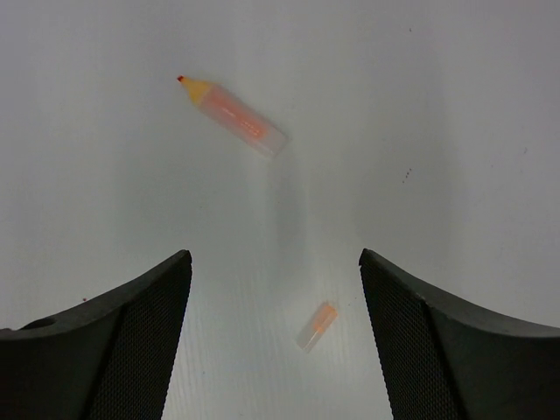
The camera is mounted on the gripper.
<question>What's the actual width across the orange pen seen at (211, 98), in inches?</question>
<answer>~1.0 inches</answer>
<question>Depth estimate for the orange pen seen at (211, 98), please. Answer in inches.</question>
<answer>~11.1 inches</answer>
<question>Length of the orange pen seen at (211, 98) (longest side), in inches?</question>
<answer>~4.1 inches</answer>
